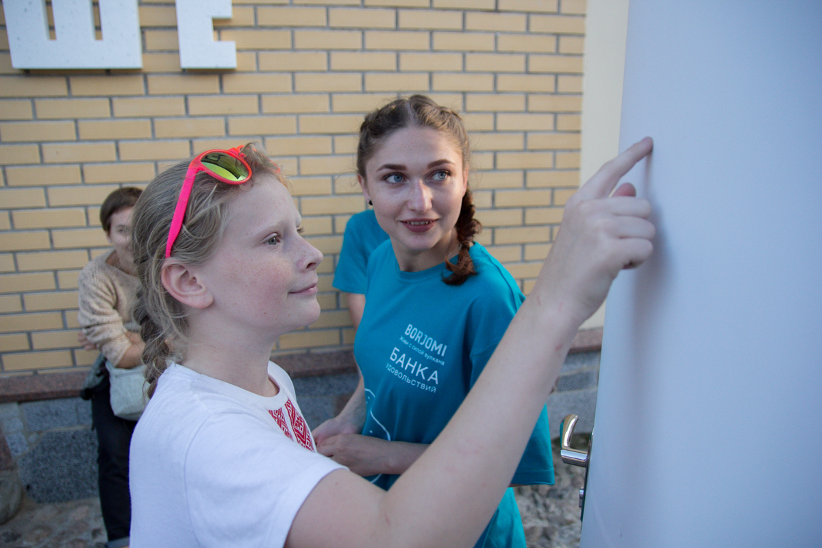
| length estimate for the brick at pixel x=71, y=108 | 0.2 m |
